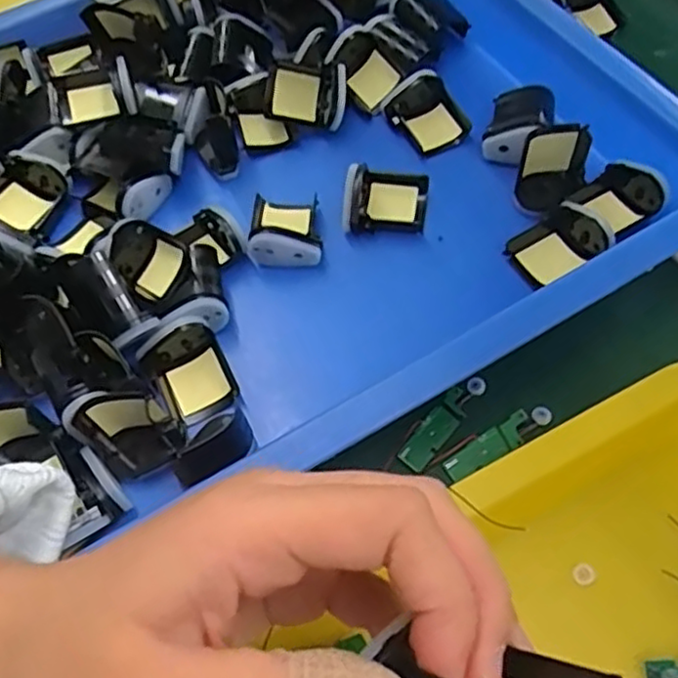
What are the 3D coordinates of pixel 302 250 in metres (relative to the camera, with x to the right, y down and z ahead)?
(-0.018, -0.044, 0.340)

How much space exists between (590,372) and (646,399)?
46 millimetres

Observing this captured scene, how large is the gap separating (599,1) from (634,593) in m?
0.38

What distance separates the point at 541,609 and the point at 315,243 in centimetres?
19.3

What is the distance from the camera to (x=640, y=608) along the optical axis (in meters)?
0.26

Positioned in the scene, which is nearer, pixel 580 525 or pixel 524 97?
pixel 580 525

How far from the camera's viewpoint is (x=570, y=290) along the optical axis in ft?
0.94

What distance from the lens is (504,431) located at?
297 millimetres

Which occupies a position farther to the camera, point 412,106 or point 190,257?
point 412,106

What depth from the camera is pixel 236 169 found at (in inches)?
14.96

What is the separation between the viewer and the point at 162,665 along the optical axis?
132 millimetres

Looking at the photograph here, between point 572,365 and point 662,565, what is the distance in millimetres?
95

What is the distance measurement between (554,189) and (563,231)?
1.00 inches

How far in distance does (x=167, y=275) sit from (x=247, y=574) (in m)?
0.21

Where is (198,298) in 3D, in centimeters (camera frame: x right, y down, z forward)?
(-6.5, -1.9, 31.6)

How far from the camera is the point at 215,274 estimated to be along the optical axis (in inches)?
12.87

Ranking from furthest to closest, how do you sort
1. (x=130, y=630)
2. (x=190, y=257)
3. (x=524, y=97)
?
1. (x=524, y=97)
2. (x=190, y=257)
3. (x=130, y=630)

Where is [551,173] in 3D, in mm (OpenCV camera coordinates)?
(110, -86, 353)

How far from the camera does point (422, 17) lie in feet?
1.34

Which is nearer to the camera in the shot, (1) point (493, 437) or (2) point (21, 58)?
(1) point (493, 437)

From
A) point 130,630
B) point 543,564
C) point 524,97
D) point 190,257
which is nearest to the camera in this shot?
point 130,630

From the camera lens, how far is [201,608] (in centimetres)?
14.1

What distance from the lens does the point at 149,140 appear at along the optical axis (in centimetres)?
36.8
